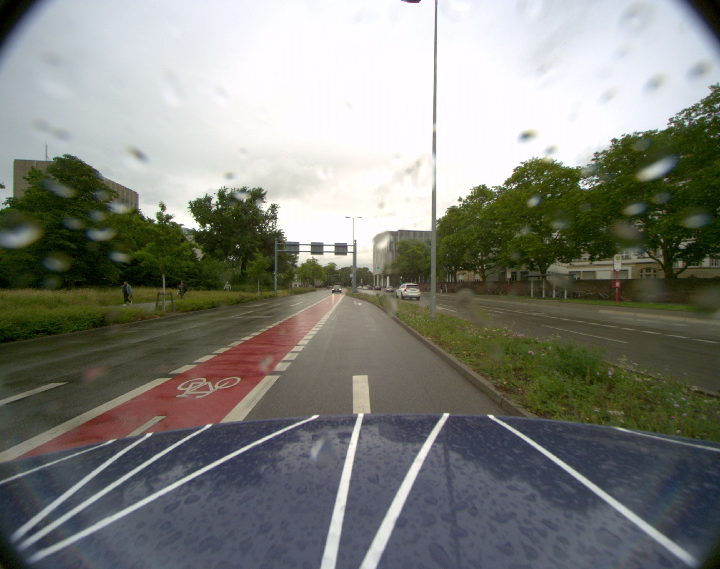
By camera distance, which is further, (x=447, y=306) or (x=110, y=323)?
(x=447, y=306)

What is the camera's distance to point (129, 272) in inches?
1140

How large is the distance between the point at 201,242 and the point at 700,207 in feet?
177

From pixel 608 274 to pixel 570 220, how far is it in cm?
3490

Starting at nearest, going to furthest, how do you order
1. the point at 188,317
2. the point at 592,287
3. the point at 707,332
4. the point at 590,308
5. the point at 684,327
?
the point at 707,332, the point at 684,327, the point at 188,317, the point at 590,308, the point at 592,287

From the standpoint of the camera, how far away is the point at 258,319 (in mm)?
12923

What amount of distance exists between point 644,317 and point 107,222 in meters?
36.0

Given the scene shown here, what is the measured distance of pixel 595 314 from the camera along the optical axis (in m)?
15.3

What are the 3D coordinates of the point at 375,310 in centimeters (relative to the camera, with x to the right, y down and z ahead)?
(93, 148, 1605)

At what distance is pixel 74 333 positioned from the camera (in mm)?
8650

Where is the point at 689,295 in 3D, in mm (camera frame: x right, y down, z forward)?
(28969, 690, 22333)

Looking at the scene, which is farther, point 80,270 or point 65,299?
point 80,270

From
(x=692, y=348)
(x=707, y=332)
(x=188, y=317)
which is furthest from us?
(x=188, y=317)

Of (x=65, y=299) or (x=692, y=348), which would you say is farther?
(x=65, y=299)

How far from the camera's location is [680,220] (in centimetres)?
1943

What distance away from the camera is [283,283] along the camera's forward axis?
6225cm

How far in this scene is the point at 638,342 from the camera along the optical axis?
767cm

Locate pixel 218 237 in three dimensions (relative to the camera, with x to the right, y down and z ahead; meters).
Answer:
(-22.08, -7.61, 39.10)

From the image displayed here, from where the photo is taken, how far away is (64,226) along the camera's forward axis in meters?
18.9

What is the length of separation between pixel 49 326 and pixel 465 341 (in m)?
12.6

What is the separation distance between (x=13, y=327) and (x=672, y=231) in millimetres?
35671

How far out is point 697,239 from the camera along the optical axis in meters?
18.6

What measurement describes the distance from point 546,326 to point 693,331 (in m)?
5.29
